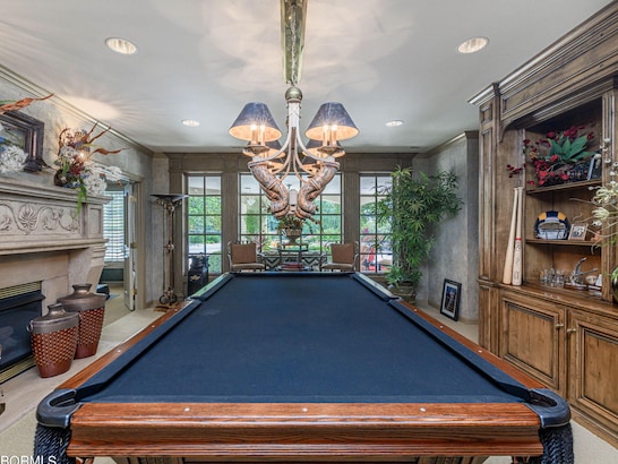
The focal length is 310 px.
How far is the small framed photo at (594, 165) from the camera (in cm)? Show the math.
Edges: (597, 153), (592, 179)
Physical size ≈ 18.9 cm
Size in the image = √((597 - 592)² + (179 - 153)²) = 26 px
Distance = focal length · physical size / size in the image = 310 · 18.9 / 26 = 225.3 cm
